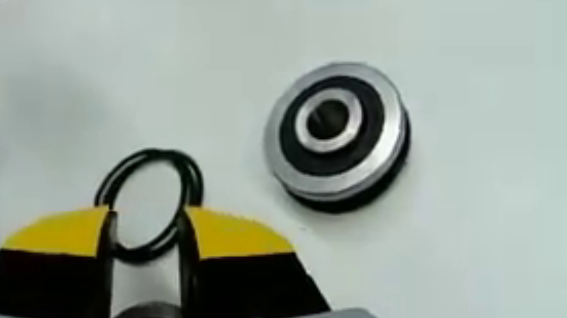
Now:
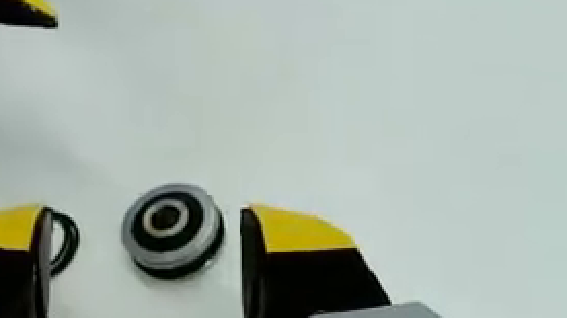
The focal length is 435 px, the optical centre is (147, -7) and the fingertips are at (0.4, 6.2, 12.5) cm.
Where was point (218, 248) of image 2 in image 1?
[407, 154]
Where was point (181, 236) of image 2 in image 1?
[357, 145]
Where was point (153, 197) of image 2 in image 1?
[303, 90]
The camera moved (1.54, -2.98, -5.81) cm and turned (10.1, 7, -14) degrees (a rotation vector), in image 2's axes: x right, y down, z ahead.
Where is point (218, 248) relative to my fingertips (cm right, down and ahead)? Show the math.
In image 1: (407, 154)
Lens distortion: too large to triangulate
Estimated depth: about 15.9 cm
Right of the camera: about 3.0 cm
Down from the camera: about 10.8 cm
Offset = (right, down, depth) - fingertips = (3.0, 10.8, 15.9) - (0.4, 6.2, 12.5) = (2.6, 4.6, 3.4) cm
Between the fingers? no
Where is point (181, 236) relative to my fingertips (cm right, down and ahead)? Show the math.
In image 1: (357, 145)
Lens distortion: too large to triangulate
Estimated depth: about 15.5 cm
Right of the camera: about 1.4 cm
Down from the camera: about 9.8 cm
Offset = (right, down, depth) - fingertips = (1.4, 9.8, 15.5) - (0.4, 6.2, 12.5) = (1.0, 3.6, 3.0) cm
Between the fingers? no
